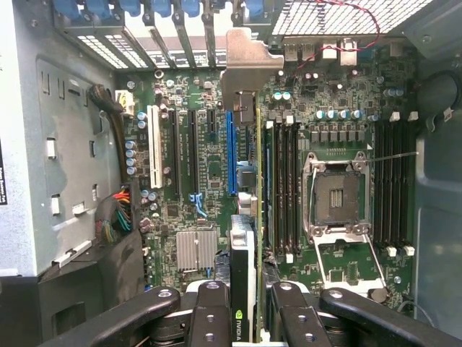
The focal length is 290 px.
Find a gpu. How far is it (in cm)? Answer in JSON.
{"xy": [244, 267], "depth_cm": 12.8}
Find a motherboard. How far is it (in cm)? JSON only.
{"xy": [209, 167], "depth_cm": 31.3}
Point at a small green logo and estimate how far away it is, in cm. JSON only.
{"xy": [239, 314], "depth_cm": 12.8}
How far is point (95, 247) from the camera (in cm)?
23.0
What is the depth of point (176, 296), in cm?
9.6
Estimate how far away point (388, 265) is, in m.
0.328
